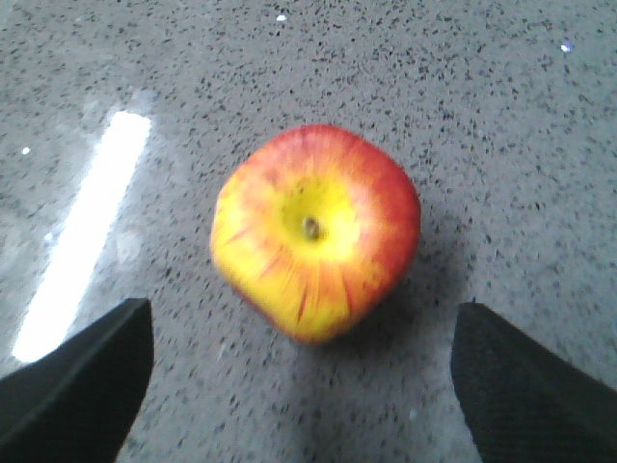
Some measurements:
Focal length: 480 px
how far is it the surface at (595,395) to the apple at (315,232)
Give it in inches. 3.6in
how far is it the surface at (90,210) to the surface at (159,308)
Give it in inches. 2.2in
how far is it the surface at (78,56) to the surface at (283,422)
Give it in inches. 7.9in
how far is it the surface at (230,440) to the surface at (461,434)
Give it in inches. 3.7in
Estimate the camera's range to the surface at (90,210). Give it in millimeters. 221mm
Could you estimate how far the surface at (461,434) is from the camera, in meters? 0.197m
